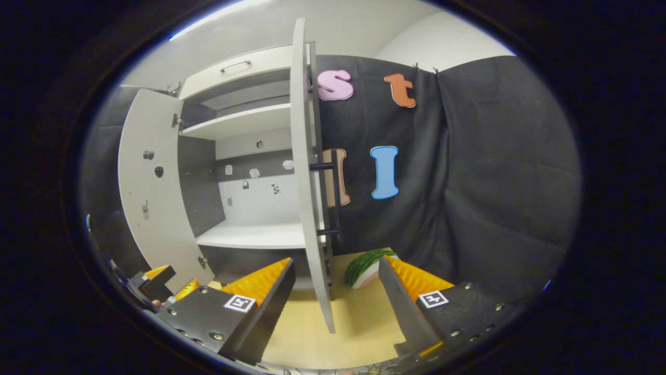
The watermelon-slice toy at column 367, row 267 appears at a camera distance of 0.62 m.
In this image, the depth of point column 376, row 137 is roughly 0.74 m.
Point column 213, row 211 has a depth from the camera of 0.58 m.
The photo places point column 445, row 84 at a depth of 0.60 m.
From where the picture was taken, point column 336, row 85 is about 0.67 m away.
